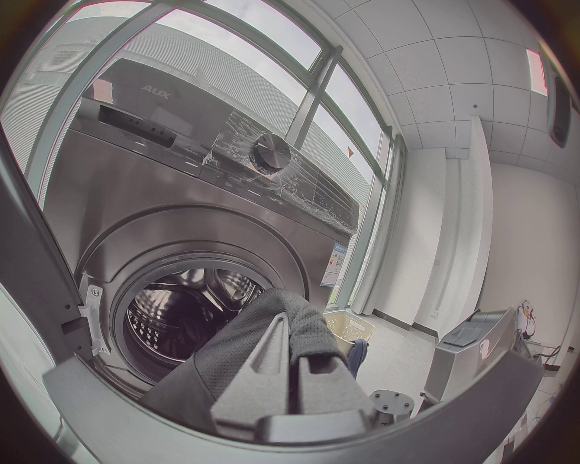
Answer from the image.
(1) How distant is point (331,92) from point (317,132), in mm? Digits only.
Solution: 537
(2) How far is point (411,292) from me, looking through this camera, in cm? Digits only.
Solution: 166.9
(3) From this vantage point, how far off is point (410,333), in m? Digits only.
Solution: 1.527
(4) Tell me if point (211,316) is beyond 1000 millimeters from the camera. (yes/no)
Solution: no
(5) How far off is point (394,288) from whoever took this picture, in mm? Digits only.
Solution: 1841
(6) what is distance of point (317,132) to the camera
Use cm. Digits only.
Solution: 122.8
